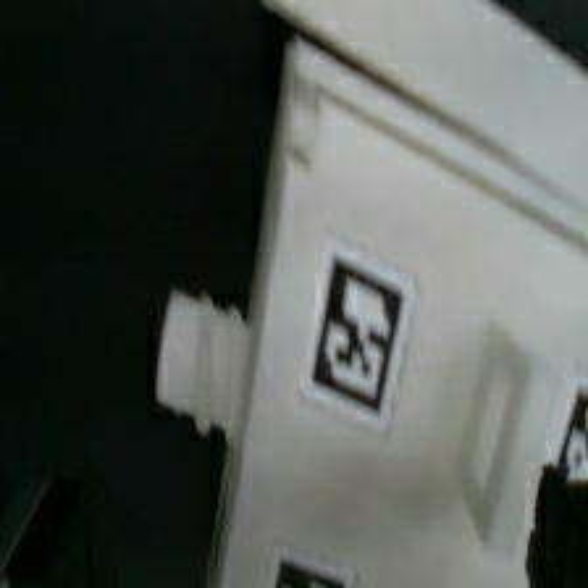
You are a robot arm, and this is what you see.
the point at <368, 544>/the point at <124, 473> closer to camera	point at <368, 544>
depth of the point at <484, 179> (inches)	4
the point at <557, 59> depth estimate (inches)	5
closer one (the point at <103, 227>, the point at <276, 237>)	point at <276, 237>
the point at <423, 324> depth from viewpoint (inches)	4
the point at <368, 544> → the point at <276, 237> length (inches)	2
